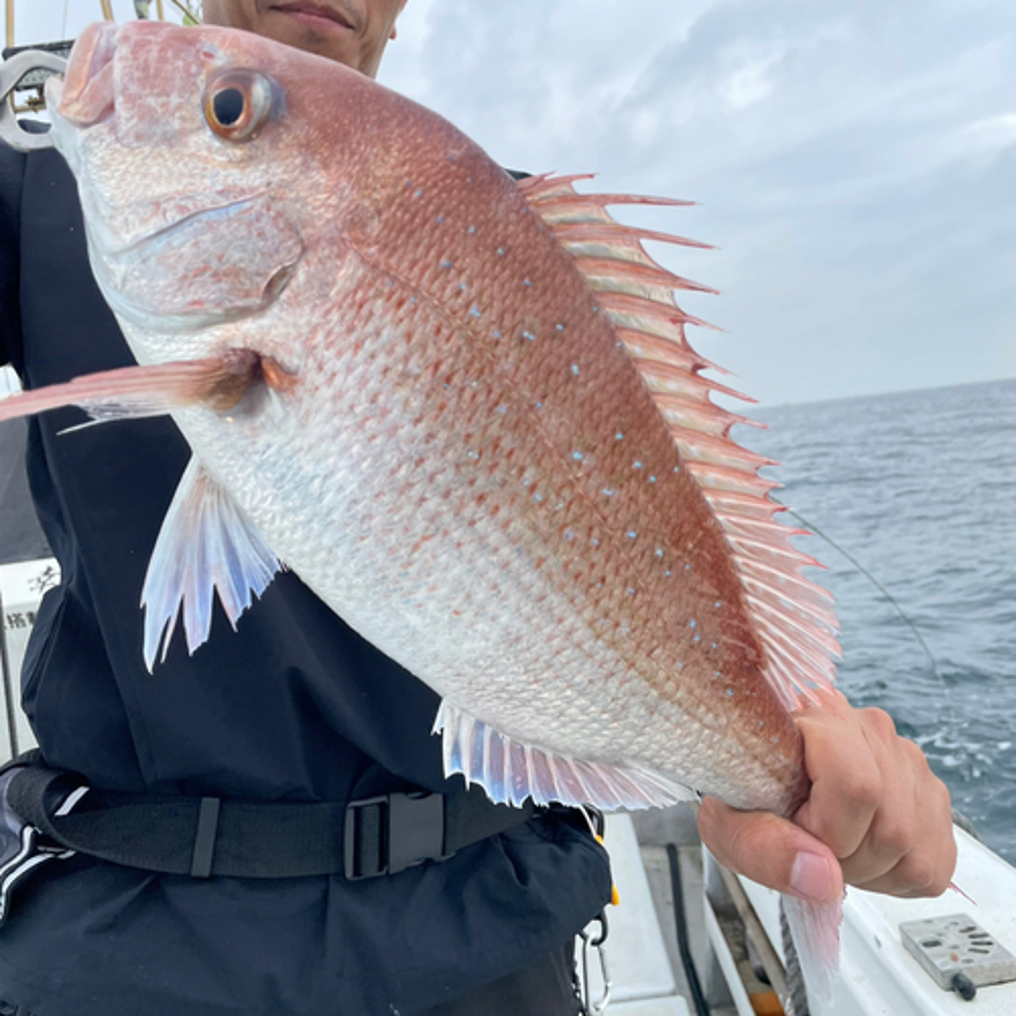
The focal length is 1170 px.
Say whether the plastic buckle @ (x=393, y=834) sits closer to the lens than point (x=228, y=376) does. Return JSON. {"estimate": false}
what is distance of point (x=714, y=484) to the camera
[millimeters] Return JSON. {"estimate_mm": 630}
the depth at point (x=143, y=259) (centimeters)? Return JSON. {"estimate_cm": 52.8}
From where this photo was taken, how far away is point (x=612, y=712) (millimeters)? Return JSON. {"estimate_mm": 593}
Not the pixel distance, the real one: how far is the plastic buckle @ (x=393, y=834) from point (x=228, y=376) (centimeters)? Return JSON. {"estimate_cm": 28.7}
